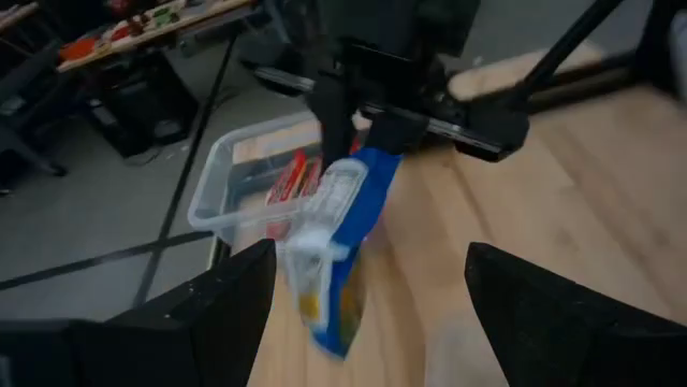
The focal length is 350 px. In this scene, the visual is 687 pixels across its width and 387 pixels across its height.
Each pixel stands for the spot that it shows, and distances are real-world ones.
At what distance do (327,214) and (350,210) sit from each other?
0.013 meters

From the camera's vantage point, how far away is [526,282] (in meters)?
0.077

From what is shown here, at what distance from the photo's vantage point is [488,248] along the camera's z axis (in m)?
0.098

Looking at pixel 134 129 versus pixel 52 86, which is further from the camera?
pixel 52 86

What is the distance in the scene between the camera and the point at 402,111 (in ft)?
0.701

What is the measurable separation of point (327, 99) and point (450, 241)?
32.2 cm

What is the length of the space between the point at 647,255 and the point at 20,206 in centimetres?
374.8

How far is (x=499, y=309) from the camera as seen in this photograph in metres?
0.088

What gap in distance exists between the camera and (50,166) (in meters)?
2.899

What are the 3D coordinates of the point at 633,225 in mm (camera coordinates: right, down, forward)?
(347, 34, 414)

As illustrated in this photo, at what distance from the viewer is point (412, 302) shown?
1.392ft

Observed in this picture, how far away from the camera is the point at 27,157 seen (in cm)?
282.7

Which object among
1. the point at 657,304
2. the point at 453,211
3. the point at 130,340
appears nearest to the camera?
the point at 130,340

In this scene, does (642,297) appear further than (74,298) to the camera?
No

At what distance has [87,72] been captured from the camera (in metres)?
2.513

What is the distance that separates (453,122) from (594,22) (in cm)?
44.1

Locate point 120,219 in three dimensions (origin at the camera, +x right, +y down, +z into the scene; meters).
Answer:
(-1.471, 0.149, 2.252)

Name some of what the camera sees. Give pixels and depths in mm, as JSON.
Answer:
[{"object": "blue packet", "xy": [338, 242], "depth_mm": 188}]
